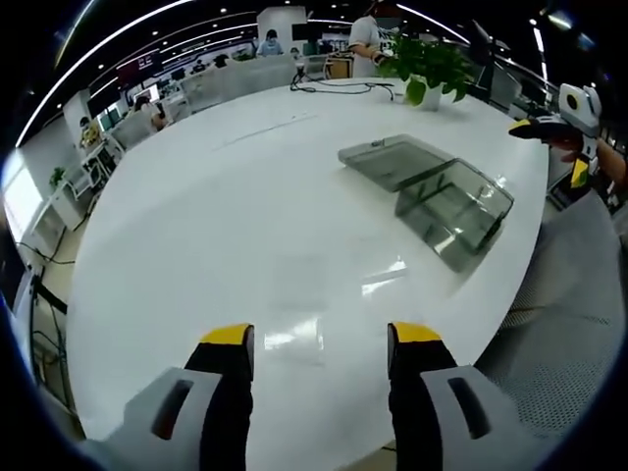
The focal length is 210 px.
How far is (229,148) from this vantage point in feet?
1.322

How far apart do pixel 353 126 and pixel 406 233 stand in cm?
33.1

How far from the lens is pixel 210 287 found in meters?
0.195

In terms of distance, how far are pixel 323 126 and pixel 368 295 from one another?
40.7 centimetres

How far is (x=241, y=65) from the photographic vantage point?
73.6 centimetres

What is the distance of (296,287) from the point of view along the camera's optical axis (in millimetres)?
194

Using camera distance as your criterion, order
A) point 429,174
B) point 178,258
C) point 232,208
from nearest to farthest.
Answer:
1. point 178,258
2. point 429,174
3. point 232,208

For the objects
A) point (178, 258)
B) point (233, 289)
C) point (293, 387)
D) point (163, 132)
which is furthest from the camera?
point (163, 132)

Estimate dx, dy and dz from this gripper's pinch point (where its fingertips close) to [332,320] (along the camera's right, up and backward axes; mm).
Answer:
(8, -17, -56)

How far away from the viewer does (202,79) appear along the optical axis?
115.6cm

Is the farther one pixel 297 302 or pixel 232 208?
pixel 232 208

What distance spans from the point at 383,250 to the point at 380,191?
10.1 centimetres

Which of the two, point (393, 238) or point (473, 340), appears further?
point (393, 238)

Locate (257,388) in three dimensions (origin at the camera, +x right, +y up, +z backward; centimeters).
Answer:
(-5.1, -12.8, -13.2)

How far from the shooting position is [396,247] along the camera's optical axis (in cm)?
21.6

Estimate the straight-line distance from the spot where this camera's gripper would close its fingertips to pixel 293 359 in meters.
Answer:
0.063

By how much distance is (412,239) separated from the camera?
0.221m

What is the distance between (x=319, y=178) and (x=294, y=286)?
17.5 cm

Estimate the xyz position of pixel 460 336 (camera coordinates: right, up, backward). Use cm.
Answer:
(13.6, -9.7, -14.6)

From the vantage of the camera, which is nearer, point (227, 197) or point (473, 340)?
point (473, 340)

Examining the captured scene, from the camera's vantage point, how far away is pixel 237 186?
0.303 metres

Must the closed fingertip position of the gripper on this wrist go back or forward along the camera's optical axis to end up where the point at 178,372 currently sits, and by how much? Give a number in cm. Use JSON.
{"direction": "back", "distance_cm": 6.3}

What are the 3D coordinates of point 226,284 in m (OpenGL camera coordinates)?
(-0.097, -0.052, -0.197)

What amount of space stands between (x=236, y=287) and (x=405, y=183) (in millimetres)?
222

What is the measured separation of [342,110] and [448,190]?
410mm

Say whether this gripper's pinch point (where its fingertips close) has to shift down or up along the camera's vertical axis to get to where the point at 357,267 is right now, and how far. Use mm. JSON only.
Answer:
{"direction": "up", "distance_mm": 26}

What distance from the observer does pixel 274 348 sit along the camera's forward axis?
156 millimetres
